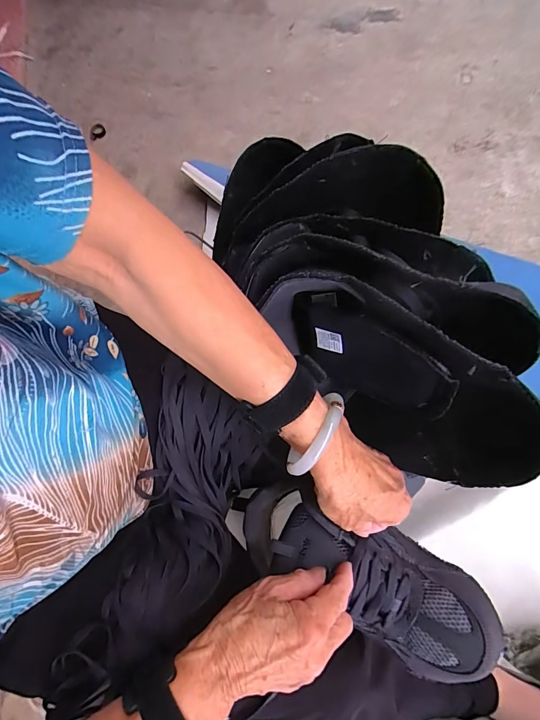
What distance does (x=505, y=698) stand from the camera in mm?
497

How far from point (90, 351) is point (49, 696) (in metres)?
0.278

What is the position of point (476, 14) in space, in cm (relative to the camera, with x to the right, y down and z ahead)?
(52.3, -87.3, 100.9)

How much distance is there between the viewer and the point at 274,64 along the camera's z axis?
0.950 meters

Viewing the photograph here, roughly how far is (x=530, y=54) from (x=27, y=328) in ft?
4.428

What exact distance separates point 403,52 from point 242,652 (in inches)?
49.73

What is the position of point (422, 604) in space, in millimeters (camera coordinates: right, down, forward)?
(133, 214, 303)

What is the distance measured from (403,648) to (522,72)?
4.242ft

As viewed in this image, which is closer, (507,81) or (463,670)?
(463,670)

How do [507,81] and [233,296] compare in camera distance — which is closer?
[233,296]

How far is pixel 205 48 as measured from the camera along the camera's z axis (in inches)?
37.54

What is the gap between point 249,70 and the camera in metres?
0.961

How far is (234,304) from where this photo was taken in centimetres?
21.8

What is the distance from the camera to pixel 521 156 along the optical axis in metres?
0.921

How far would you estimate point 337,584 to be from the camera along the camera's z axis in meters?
0.281

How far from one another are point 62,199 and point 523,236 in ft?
3.183

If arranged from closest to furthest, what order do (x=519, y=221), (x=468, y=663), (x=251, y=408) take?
(x=251, y=408) → (x=468, y=663) → (x=519, y=221)

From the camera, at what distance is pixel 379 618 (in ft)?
1.008

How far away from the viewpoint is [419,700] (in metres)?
0.398

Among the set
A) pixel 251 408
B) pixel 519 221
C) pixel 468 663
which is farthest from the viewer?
pixel 519 221

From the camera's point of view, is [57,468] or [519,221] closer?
[57,468]

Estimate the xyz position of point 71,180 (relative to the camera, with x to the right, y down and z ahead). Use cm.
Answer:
(-8.9, -7.9, 16.3)

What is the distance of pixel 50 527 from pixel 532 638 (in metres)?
0.768
